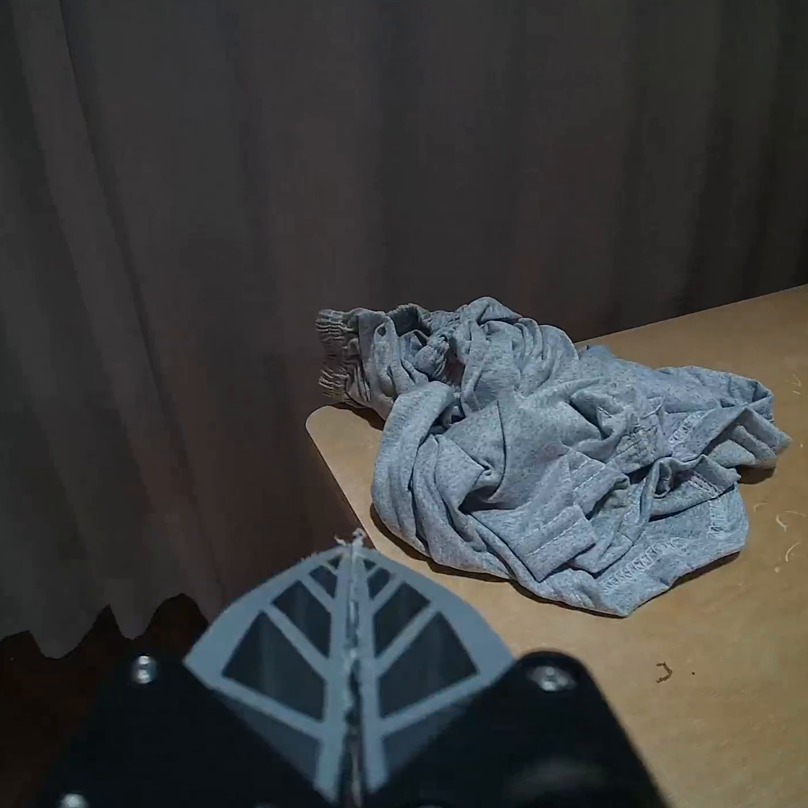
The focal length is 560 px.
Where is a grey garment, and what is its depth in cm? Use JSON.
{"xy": [544, 464], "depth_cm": 22.7}
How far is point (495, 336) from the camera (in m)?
0.287
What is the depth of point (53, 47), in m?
0.586
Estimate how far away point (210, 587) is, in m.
1.052
